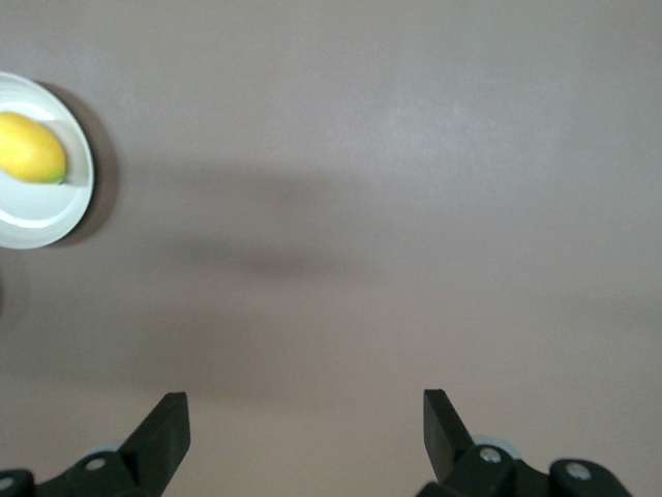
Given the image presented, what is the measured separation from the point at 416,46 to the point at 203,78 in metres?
0.234

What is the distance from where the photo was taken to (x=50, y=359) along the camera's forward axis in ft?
1.762

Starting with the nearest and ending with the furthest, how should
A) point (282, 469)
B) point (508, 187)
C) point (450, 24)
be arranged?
point (450, 24), point (508, 187), point (282, 469)

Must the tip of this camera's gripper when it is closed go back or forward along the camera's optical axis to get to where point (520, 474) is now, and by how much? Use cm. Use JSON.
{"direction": "back", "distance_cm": 6.4}

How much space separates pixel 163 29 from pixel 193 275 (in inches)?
11.02

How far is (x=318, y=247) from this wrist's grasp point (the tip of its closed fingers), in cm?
32.2

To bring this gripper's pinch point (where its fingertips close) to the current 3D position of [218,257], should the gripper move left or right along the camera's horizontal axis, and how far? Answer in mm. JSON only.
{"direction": "left", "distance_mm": 129}

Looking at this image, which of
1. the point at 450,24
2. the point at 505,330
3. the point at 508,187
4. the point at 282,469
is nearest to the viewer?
the point at 450,24

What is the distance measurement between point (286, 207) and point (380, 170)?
0.117 metres

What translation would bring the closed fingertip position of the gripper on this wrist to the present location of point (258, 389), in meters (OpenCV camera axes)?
(-0.089, 0.125, 0.366)

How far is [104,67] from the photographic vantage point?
17.50 inches

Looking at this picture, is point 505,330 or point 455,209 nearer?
point 455,209

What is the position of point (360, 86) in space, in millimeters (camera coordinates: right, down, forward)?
(29, -178, 434)

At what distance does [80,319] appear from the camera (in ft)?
1.707

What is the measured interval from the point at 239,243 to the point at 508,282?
0.326 metres

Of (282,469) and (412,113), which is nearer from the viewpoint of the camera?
(412,113)

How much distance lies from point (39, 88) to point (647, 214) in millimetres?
689

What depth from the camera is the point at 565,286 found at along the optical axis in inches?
18.67

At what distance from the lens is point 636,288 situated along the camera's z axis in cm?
47.0

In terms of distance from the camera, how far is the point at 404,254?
1.559 ft

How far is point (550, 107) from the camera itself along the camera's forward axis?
0.429 metres

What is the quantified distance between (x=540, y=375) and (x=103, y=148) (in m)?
0.601

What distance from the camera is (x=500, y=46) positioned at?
0.417 m

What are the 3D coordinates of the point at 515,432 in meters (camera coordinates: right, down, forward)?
(0.240, 0.240, 0.524)

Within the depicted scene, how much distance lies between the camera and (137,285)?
1.654ft

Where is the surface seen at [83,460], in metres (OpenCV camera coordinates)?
(-0.065, 0.055, 0.103)
